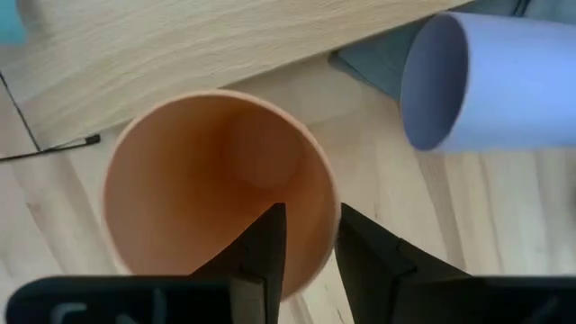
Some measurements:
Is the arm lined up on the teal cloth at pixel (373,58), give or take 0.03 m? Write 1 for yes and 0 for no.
0

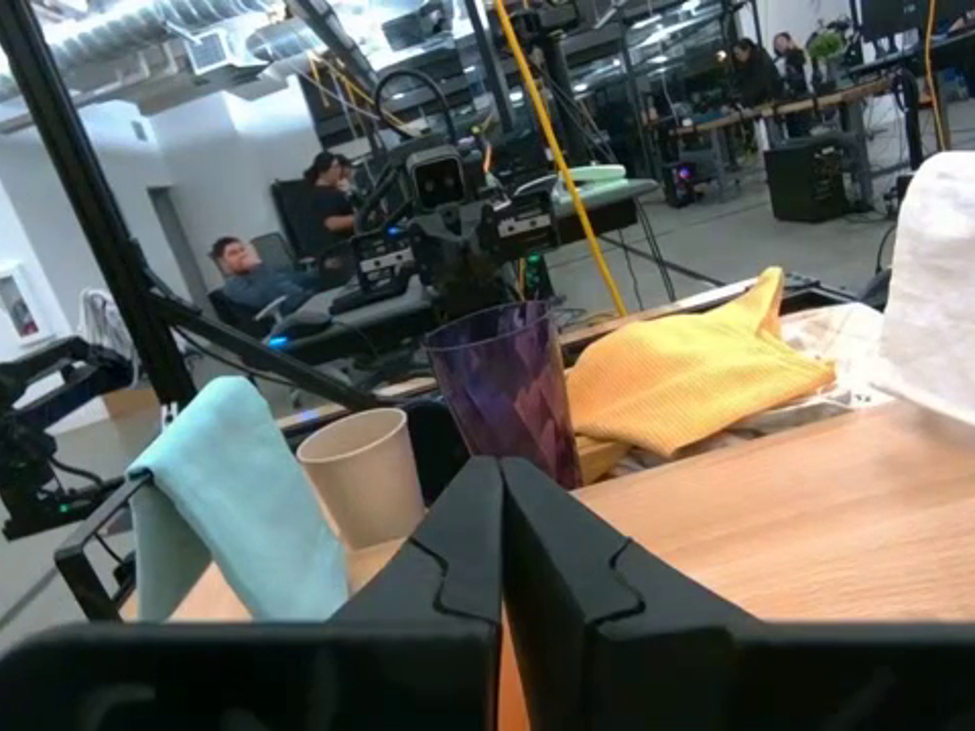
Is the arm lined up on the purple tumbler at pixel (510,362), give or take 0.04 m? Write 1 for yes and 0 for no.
0

